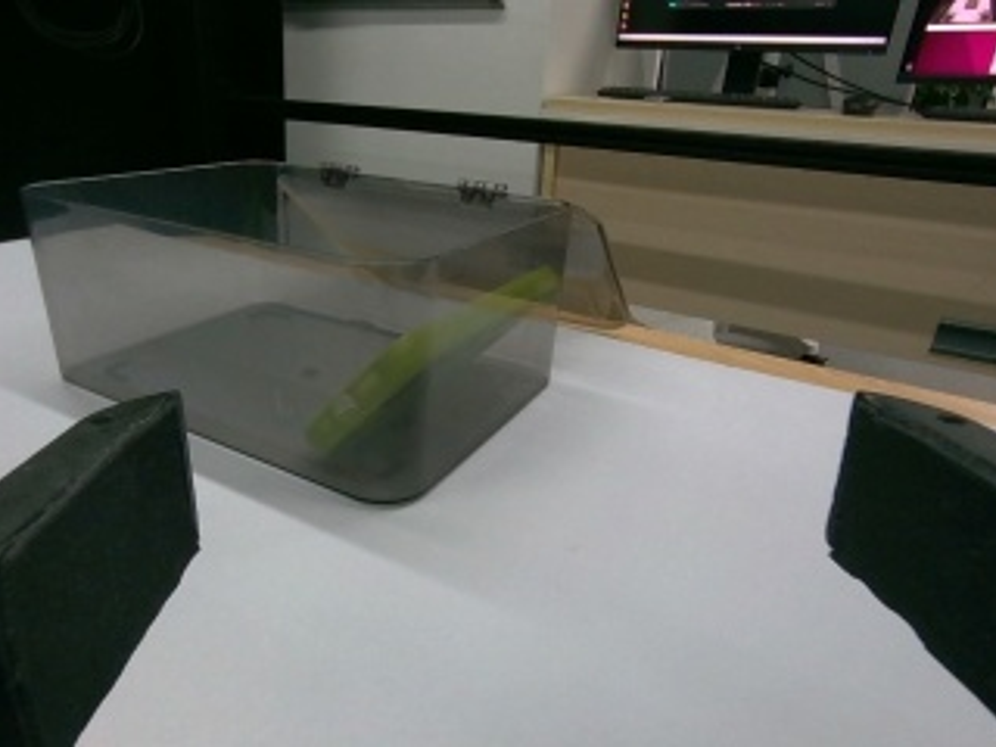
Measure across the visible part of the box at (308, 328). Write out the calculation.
Physical size ~ 25.2 cm
Edges: (45, 298), (549, 357)
Size in the image = sqrt((549 - 45)**2 + (357 - 298)**2) = 507 px
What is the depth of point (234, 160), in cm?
158.0
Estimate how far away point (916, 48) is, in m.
1.377
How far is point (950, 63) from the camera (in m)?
1.349
